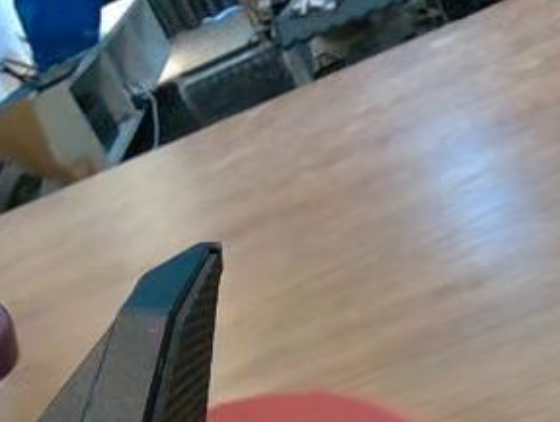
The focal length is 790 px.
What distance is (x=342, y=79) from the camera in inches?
25.35

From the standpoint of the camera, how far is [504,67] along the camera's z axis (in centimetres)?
51.9

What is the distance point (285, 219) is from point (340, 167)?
5.8 centimetres

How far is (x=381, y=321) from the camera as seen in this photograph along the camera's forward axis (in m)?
0.342

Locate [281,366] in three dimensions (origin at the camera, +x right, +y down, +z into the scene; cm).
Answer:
(0.1, 6.7, 34.6)

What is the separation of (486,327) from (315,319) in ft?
0.284

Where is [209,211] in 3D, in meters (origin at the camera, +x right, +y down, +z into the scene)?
(-0.046, 0.000, 0.526)

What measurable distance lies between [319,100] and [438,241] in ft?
0.882

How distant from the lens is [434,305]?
1.102 feet

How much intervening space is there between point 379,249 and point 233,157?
22.7cm

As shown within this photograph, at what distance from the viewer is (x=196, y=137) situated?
2.218ft

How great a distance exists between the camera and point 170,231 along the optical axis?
1.724ft

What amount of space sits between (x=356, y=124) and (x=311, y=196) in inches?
3.60

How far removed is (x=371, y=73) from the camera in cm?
62.2

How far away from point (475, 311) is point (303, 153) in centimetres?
24.7

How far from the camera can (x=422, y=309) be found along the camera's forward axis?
33.7 centimetres

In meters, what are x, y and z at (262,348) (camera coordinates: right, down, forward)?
(-0.008, 0.062, 0.365)

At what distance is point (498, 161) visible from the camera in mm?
416
